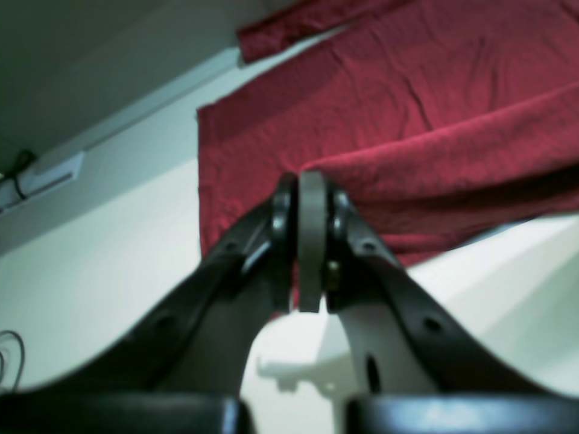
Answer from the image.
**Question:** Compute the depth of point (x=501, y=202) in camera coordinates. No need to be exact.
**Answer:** Roughly 24 centimeters.

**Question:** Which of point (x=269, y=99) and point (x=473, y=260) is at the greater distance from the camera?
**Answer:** Point (x=269, y=99).

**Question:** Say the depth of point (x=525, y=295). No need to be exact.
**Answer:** Roughly 22 centimeters.

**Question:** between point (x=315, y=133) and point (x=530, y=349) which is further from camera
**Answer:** Point (x=315, y=133).

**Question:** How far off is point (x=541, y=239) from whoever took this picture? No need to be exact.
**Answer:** Roughly 23 centimeters.

